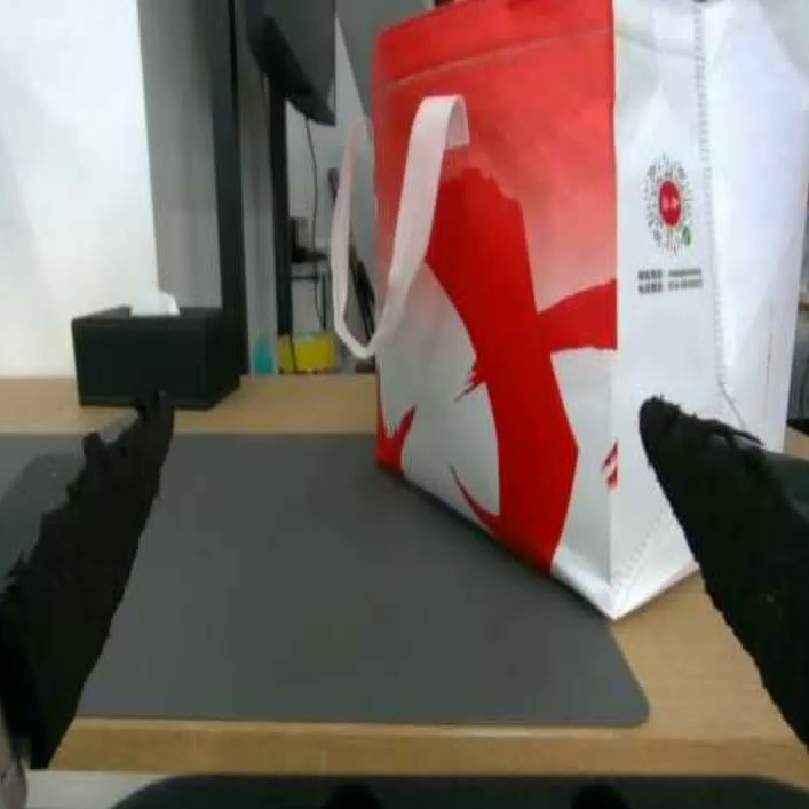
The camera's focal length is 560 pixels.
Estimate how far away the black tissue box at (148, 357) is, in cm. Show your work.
Actual size ≈ 22.8 cm
Edge pixels: (74, 356), (240, 359)
Size in pixels = sqrt((240 - 74)^2 + (359 - 356)^2) = 166 px
Depth = focal length * actual size / size in pixels = 560 * 22.8 / 166 = 76.9 cm
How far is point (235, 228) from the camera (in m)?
1.012
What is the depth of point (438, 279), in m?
0.388
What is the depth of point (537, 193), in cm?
33.4
